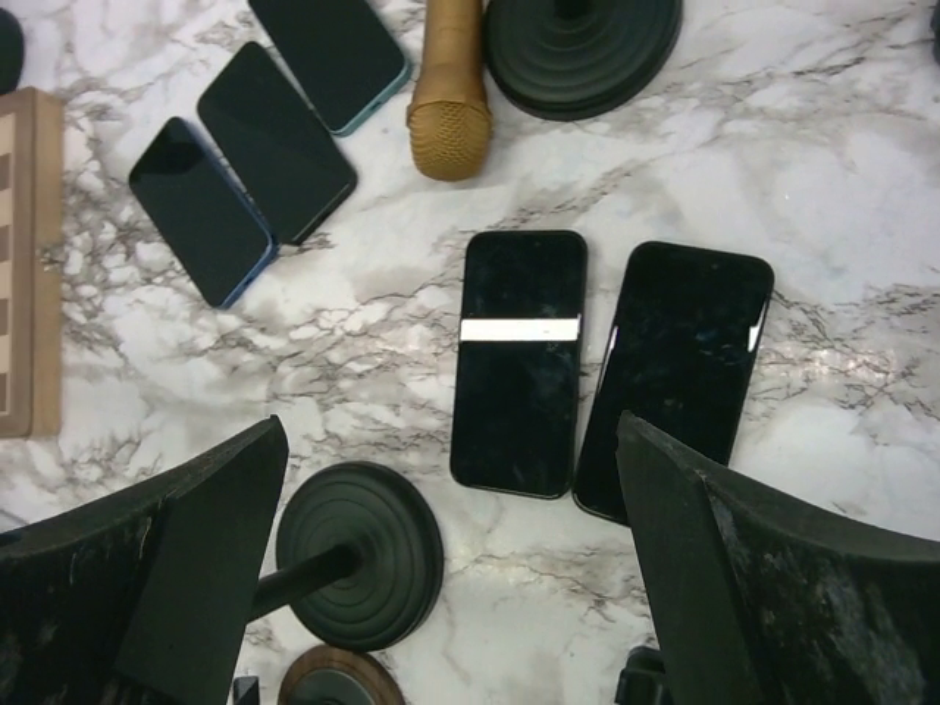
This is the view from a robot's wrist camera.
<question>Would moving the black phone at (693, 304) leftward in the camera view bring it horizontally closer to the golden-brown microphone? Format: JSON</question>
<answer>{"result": "yes"}</answer>
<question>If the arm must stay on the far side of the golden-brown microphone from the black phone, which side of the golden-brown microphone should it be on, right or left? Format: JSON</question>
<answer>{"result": "left"}</answer>
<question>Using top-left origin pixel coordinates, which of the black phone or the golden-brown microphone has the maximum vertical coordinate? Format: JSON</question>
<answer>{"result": "the black phone"}</answer>
